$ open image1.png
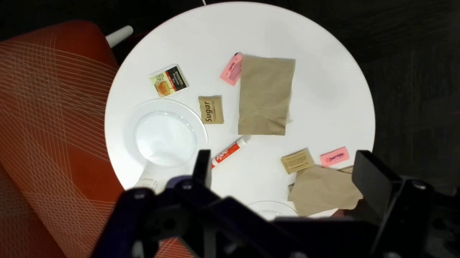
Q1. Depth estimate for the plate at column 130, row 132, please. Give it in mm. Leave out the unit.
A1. 580

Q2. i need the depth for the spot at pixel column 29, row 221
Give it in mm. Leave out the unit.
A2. 1005

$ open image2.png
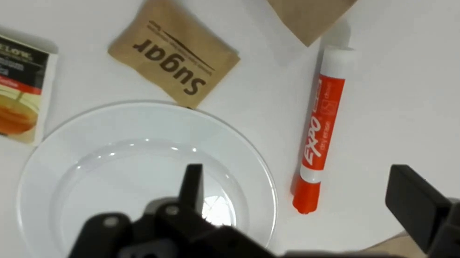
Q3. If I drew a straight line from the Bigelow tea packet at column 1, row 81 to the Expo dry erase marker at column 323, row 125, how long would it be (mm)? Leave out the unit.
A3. 193

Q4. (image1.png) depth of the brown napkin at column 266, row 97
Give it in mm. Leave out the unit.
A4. 564

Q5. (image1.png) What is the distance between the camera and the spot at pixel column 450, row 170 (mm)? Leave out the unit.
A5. 1560

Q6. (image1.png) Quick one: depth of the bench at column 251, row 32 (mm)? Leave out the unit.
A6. 515

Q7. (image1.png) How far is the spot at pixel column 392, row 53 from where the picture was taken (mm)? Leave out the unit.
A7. 1315

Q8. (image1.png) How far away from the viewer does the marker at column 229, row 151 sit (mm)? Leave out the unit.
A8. 596

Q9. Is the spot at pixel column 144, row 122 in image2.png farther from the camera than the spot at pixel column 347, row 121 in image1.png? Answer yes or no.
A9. No

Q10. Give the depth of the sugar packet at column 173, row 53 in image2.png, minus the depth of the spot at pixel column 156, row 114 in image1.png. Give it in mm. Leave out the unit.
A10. -362

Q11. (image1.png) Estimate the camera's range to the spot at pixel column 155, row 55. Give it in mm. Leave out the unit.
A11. 522

